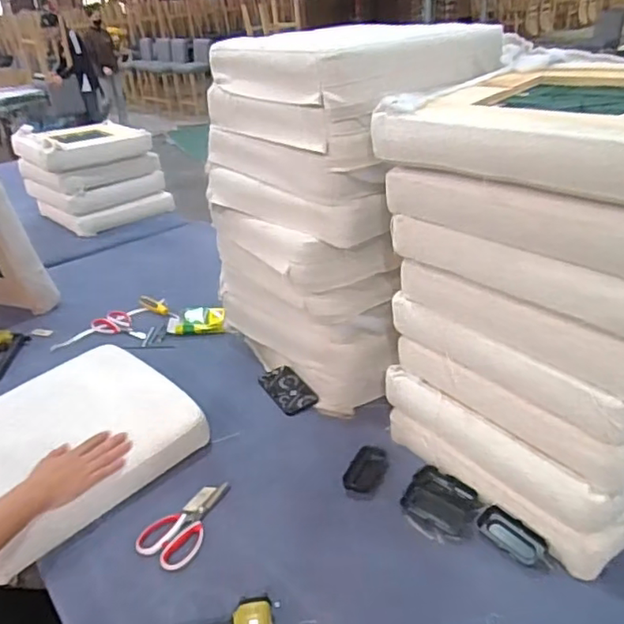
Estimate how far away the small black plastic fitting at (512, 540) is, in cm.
95.0
